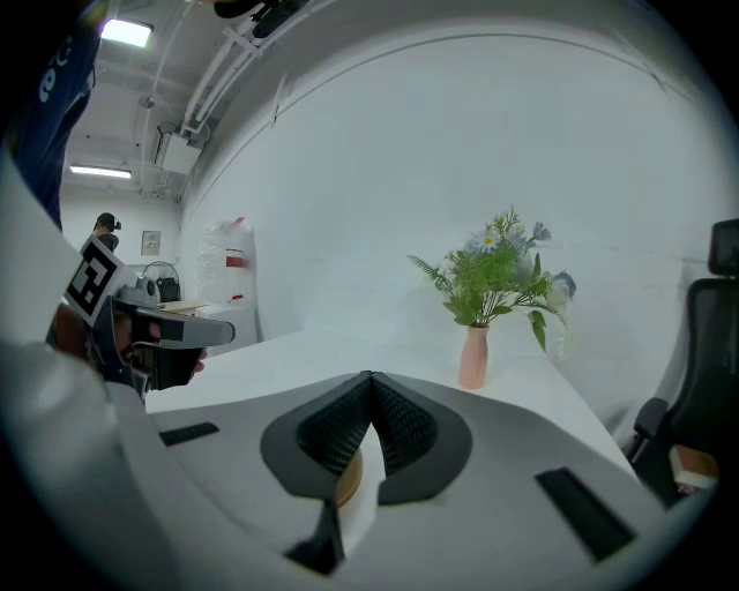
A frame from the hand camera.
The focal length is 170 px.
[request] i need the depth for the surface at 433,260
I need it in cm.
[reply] 48.2 centimeters
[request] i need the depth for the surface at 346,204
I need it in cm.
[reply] 60.4 centimeters
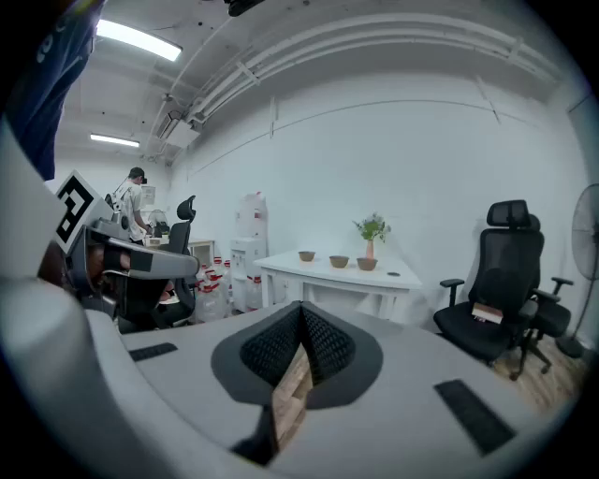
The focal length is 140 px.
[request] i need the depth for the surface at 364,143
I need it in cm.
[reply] 105.4 centimeters
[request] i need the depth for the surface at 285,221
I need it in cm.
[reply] 146.5 centimeters
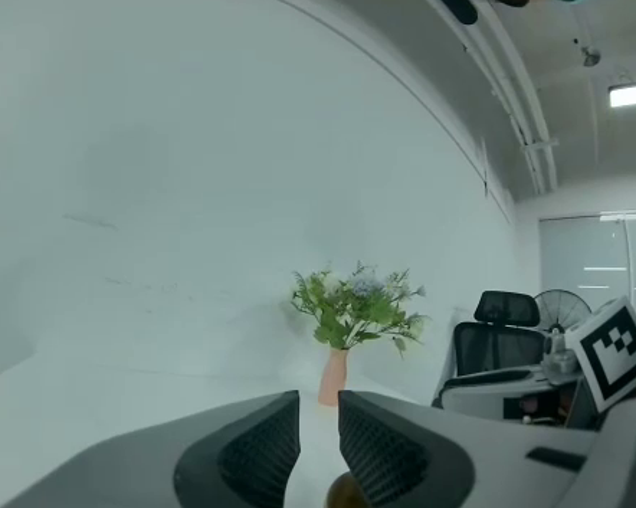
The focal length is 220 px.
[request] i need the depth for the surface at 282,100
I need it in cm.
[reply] 60.5 centimeters
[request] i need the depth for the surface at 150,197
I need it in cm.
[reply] 40.6 centimeters
